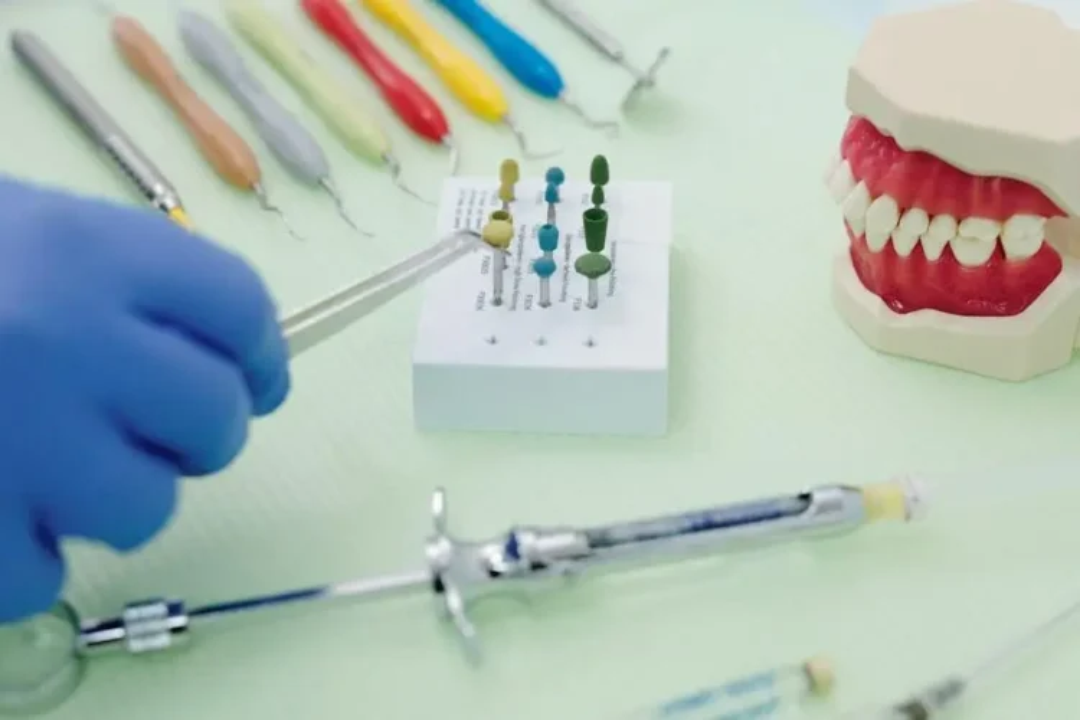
Let me know the depth of the dental instrument seen at (261, 107). Reply in plain English. The depth is 0.660 m.
Let me know the depth of the white plastic bur holder. Reply in plain English. The depth is 0.567 m.
Let me know the depth of the silver metal rod seen at (94, 121). Reply in plain English. The depth is 0.654 m.
Let me know the depth of the orange handled dental instrument seen at (192, 111). Reply in plain English. The depth is 0.661 m.
Let me know the depth of the metal tweezers. Reply in plain English. The depth is 0.558 m.
Let me know the depth of the point at (569, 337). Reply in plain English. The depth is 0.567 m.
